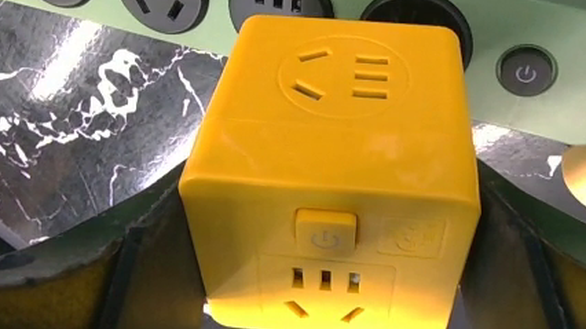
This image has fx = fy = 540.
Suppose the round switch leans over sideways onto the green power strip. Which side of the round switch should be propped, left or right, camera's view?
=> left
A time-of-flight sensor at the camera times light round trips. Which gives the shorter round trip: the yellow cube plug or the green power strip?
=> the yellow cube plug
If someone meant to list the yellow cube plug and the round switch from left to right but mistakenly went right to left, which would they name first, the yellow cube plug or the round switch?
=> the round switch
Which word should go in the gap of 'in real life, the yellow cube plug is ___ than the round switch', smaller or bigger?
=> bigger
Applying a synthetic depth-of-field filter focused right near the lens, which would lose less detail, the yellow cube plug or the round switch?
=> the yellow cube plug
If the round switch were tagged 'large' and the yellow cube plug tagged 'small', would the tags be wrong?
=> yes
